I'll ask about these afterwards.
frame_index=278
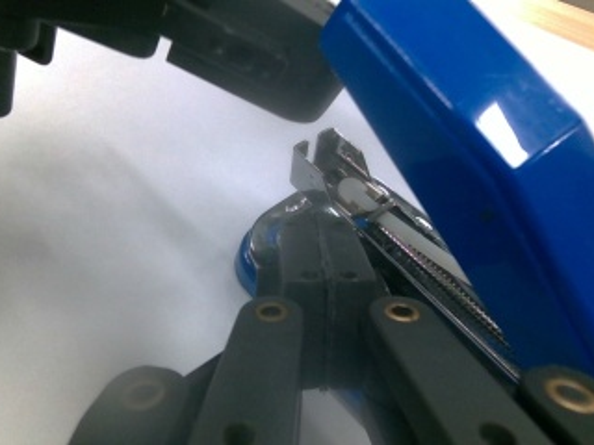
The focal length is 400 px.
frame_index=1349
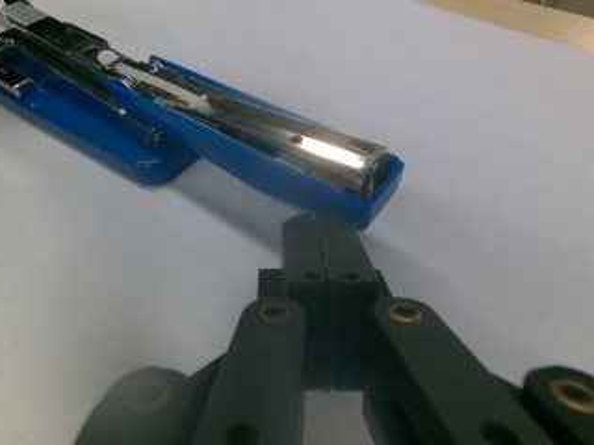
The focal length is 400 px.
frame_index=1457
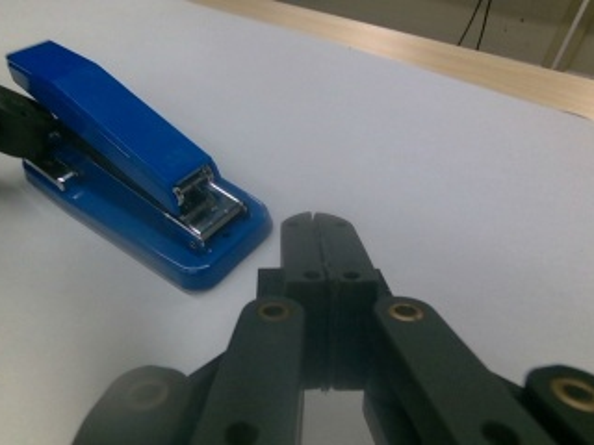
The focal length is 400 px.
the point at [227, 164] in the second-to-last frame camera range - 13.7 cm
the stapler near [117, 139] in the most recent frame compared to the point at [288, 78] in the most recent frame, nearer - the stapler near [117, 139] in the most recent frame
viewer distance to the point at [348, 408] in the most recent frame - 12.5 cm
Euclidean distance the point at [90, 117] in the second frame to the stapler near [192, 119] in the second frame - 6.3 cm
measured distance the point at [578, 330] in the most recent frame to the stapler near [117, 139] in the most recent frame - 18.0 cm
